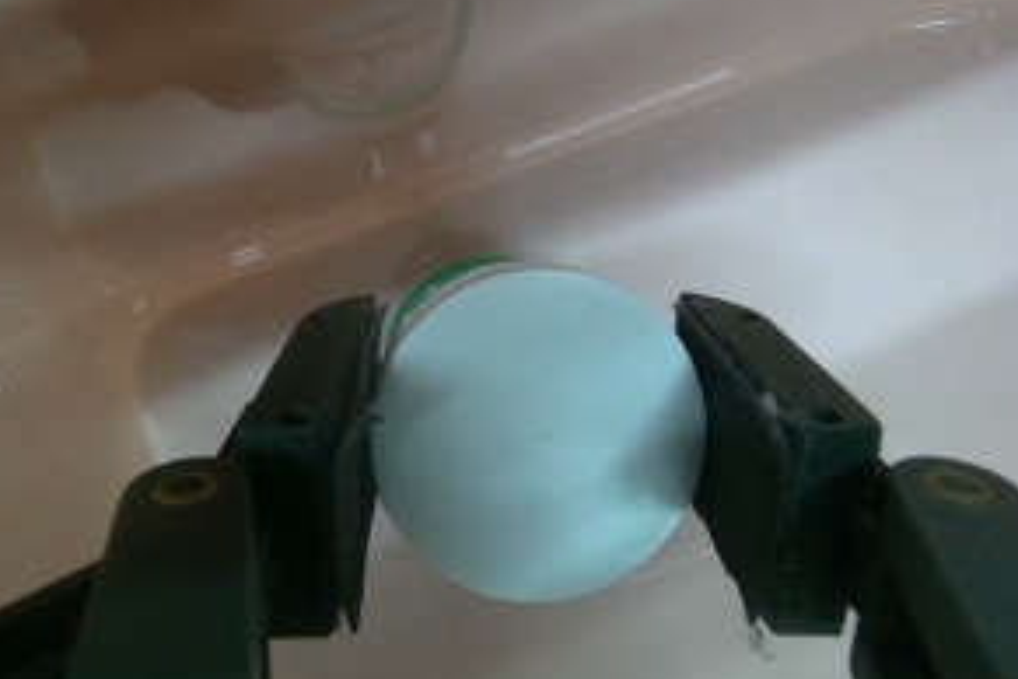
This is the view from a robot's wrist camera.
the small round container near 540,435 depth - 9.0 centimetres
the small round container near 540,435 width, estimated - 3.9 centimetres
